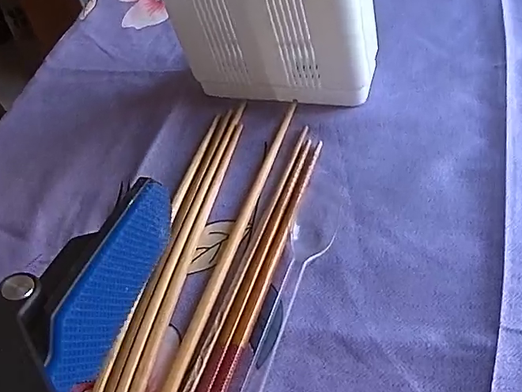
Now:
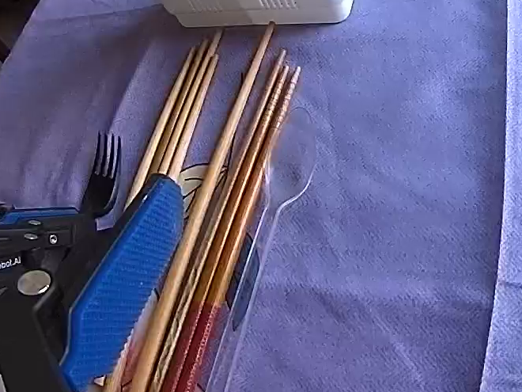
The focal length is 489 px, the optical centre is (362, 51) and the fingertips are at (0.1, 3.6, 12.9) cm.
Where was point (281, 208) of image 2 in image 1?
[305, 263]
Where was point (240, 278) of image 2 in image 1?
[265, 323]
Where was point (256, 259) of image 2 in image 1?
[282, 307]
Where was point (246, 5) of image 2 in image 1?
[274, 82]
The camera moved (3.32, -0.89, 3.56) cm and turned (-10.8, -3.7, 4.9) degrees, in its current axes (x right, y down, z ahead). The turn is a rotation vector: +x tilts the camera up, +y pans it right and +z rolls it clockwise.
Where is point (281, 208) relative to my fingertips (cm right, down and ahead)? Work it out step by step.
Match in image 1: (305, 263)
Lens distortion: significant, but it mostly cancels in the depth
With the camera's turn undone = (305, 263) rotated by (10.8, 3.7, -4.9) degrees = (353, 163)
Disparity in x = 353 - 281 = 72 px
Pixels from centre = 353 - 362 = -9 px
Depth = (focal length * move right - pixels from centre * move ahead) / disparity = (489 * 3.32 - (-9) * 3.56) / 72 = (1623.48 - (-32.04)) / 72 = 1655.52 / 72 = 23.0 cm
Right of the camera: about -4.0 cm
Down from the camera: about 7.7 cm
From the fingertips = (right, down, depth) - fingertips = (-4.0, 7.7, 23.0) - (0.1, 3.6, 12.9) = (-4.1, 4.1, 10.1) cm
Would closing now pinch that exact spot? no
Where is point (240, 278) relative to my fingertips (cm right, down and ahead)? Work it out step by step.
Match in image 1: (265, 323)
Lens distortion: significant, but it mostly cancels in the depth
With the camera's turn undone = (265, 323) rotated by (10.8, 3.7, -4.9) degrees = (322, 216)
Disparity in x = 322 - 240 = 82 px
Pixels from centre = 322 - 362 = -40 px
Depth = (focal length * move right - pixels from centre * move ahead) / disparity = (489 * 3.32 - (-40) * 3.56) / 82 = (1623.48 - (-142.4)) / 82 = 1765.88 / 82 = 21.5 cm
Right of the camera: about -6.0 cm
Down from the camera: about 11.1 cm
From the fingertips = (right, down, depth) - fingertips = (-6.0, 11.1, 21.5) - (0.1, 3.6, 12.9) = (-6.1, 7.5, 8.6) cm
Would closing now pinch that exact spot? no
